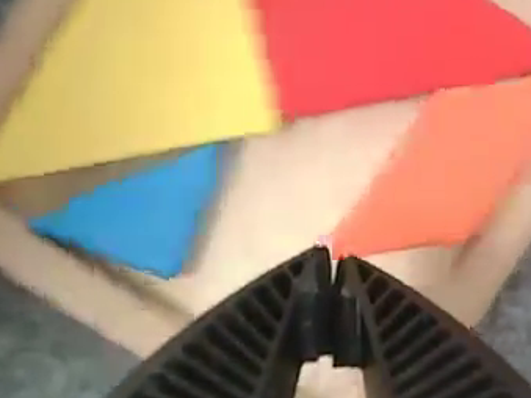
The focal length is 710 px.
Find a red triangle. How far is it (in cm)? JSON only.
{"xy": [370, 3], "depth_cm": 16.8}
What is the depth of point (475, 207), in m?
0.172
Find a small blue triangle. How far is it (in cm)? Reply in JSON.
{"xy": [137, 212], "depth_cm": 17.0}
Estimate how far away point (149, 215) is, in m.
0.170
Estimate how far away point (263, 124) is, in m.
0.169
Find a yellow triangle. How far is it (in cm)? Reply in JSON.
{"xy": [144, 60], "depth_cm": 16.7}
